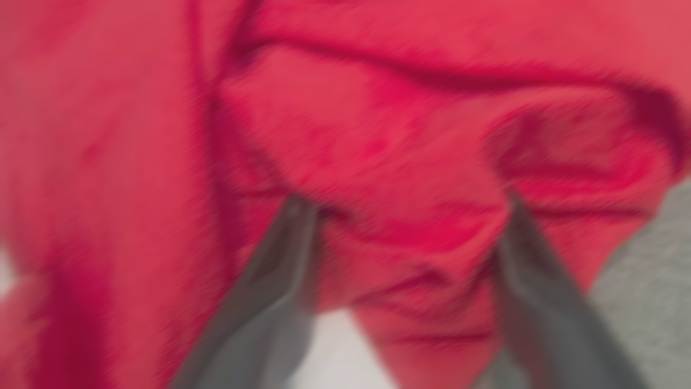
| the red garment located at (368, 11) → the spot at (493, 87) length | 2.9 cm |
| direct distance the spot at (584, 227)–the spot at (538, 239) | 1.6 cm |
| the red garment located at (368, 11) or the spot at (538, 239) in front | The spot at (538, 239) |
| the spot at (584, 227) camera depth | 9.5 cm |
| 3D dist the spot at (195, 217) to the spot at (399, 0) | 5.5 cm |
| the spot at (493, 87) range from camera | 9.7 cm |
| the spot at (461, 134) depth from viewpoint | 9.0 cm |
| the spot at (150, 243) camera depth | 9.8 cm |
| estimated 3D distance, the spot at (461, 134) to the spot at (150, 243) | 5.5 cm |
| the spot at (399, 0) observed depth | 10.6 cm |
